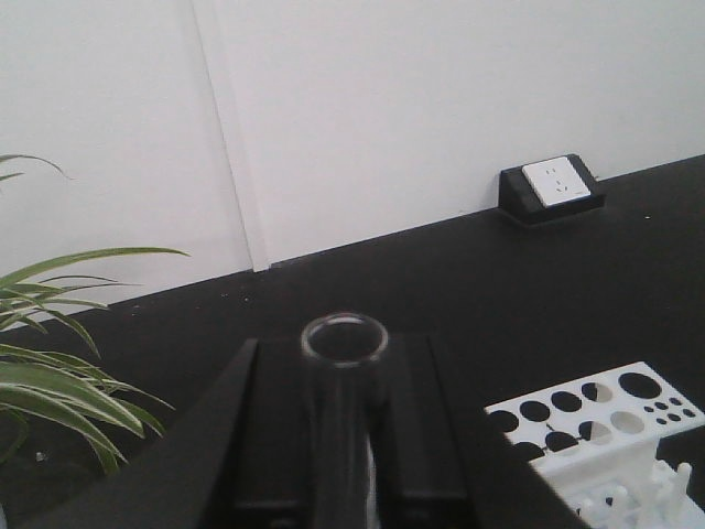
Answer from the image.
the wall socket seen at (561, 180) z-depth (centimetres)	91
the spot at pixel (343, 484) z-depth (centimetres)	8
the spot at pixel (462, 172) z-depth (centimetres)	92
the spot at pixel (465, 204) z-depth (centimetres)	95
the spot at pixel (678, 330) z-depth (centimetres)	64
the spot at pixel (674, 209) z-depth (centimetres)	89
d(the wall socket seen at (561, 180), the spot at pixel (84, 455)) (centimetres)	79
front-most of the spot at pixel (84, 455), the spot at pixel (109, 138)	spot at pixel (84, 455)
